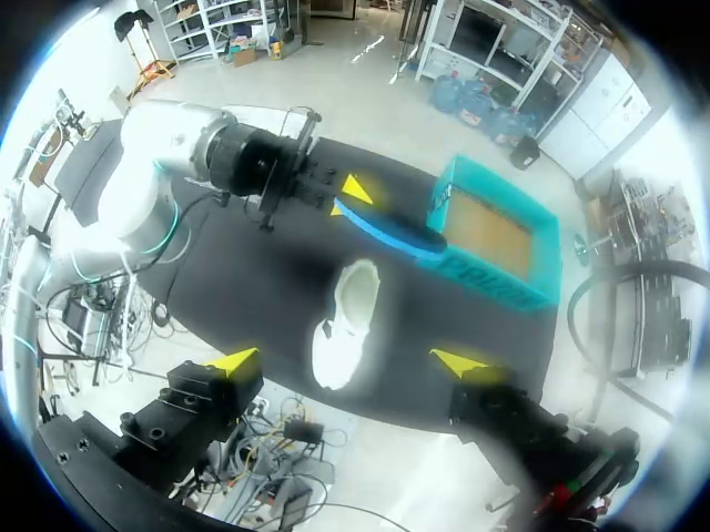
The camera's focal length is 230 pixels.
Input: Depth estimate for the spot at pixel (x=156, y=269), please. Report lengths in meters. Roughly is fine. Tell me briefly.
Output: Depth: 0.54 meters.
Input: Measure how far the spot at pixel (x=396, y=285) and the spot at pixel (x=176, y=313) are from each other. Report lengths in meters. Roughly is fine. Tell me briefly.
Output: That's roughly 0.60 meters.
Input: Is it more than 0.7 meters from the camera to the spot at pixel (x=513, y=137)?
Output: yes
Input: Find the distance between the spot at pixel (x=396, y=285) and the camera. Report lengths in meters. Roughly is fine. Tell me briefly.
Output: About 0.57 meters.
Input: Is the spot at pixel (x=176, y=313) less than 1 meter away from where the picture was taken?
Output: yes
